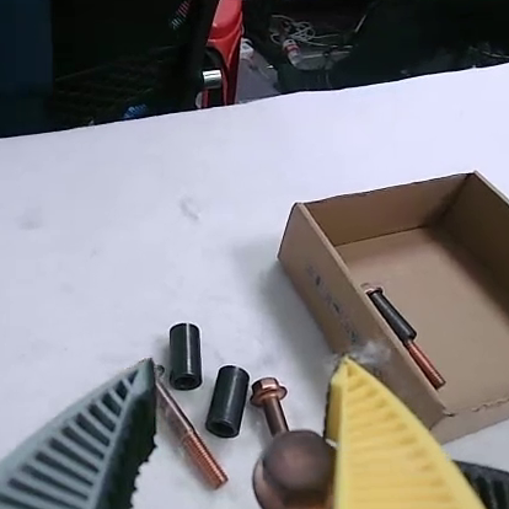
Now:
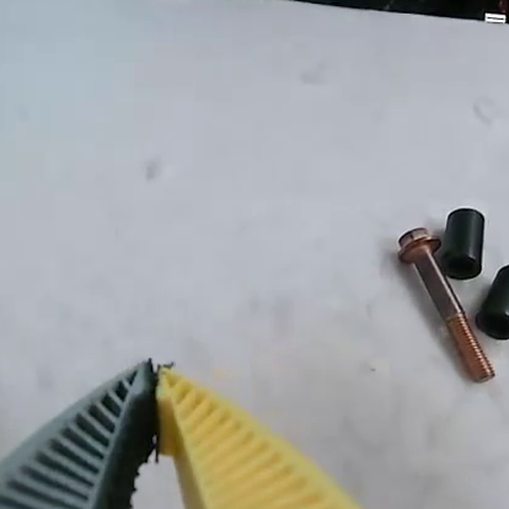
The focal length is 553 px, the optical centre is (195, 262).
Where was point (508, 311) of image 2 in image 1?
[226, 417]
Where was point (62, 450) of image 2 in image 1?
on the gripper
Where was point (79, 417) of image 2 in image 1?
on the gripper
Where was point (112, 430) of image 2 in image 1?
on the gripper
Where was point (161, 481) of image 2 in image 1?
out of view
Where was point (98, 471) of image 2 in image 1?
on the gripper
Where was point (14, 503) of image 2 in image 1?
on the gripper
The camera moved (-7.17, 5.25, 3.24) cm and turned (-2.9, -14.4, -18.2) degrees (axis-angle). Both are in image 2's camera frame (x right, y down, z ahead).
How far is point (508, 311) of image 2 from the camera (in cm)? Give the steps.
In image 1: (226, 417)
Lens distortion: small
With the camera's turn undone = (226, 417) rotated by (2.9, 14.4, 18.2) degrees = (319, 417)
Parallax in x = 319 - 508 = -189 px
Pixels from centre = 319 - 195 = 124 px
Depth = (focal length * move right - pixels from centre * move ahead) / parallax = (553 * (-7.17) - 124 * 3.24) / (-189) = (-3965.01 - 401.76) / (-189) = -4366.77 / (-189) = 23.1 cm
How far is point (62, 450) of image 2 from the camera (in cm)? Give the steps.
In image 1: it moves with the camera, so can't triangulate
Estimated depth: about 9.8 cm
